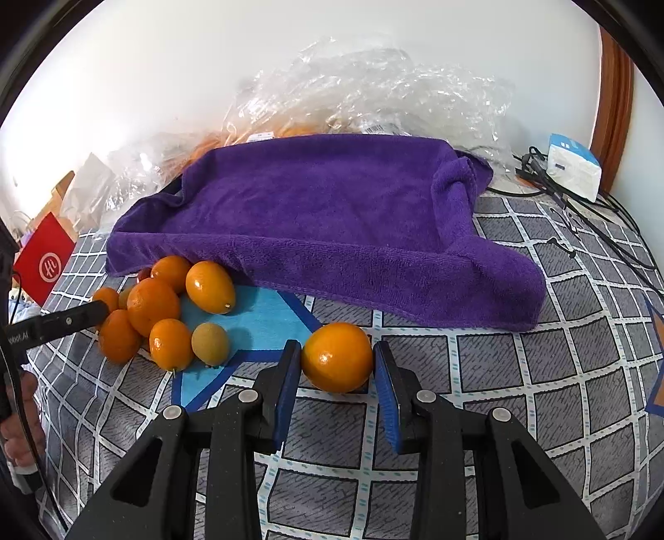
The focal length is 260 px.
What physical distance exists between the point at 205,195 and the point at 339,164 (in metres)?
0.169

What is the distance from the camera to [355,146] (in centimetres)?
26.9

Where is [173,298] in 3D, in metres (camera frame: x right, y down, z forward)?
(-0.113, 0.011, 0.149)

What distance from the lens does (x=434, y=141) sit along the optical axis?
0.781ft

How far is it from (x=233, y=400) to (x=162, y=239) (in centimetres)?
16.3

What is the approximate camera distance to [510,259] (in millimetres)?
117

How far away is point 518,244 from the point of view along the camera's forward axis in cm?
17.0

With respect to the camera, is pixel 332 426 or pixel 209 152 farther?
pixel 209 152

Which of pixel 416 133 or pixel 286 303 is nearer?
pixel 286 303

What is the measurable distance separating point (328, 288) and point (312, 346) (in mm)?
49

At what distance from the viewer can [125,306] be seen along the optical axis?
147 mm

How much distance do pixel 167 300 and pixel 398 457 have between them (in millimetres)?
164

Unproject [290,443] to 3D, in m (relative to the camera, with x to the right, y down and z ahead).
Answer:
(-0.023, 0.076, 0.103)

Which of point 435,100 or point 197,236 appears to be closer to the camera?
point 197,236

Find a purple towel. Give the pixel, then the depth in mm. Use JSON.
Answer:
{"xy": [323, 216], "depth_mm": 209}

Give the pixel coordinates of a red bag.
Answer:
[42,263]

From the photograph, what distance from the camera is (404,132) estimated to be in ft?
0.905

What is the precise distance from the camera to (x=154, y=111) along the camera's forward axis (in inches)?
14.34

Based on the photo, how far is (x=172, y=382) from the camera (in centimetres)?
12.6
